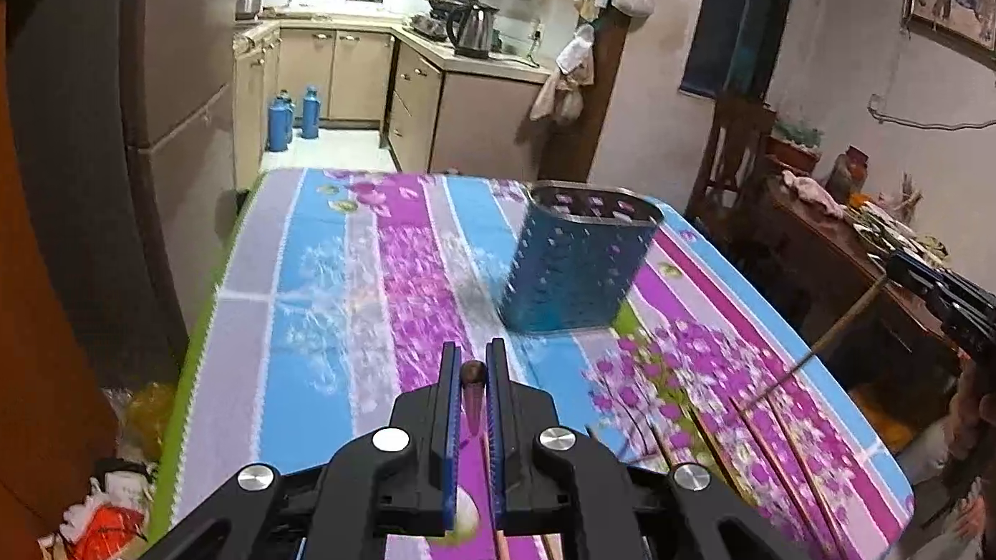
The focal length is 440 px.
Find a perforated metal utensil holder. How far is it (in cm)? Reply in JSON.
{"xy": [585, 239], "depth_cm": 40.3}
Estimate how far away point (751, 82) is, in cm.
196.4
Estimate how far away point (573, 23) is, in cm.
175.5
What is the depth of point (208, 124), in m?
0.91
